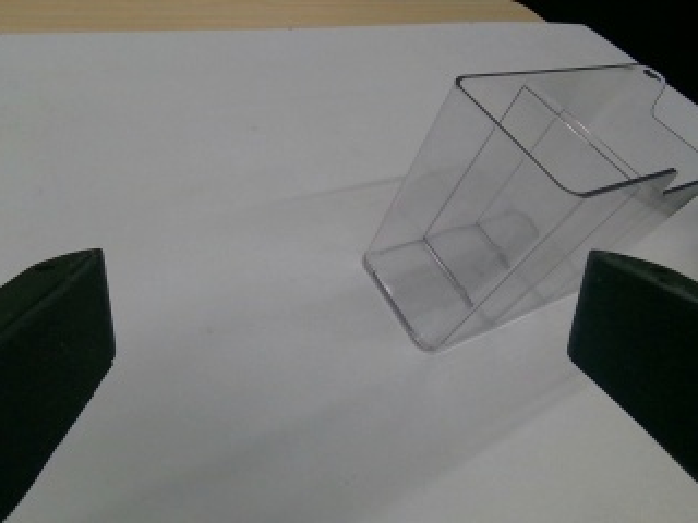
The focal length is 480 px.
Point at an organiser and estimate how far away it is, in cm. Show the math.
Position in the image: (570, 142)
Opposite edges: (374, 277), (666, 86)
Apparent size = √((666 - 374)² + (277 - 86)²) = 349 px
Actual size ≈ 16.2 cm
Distance = focal length · actual size / apparent size = 480 · 16.2 / 349 = 22.3 cm
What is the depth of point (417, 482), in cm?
17.8
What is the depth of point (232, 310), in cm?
20.3
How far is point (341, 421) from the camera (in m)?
0.185
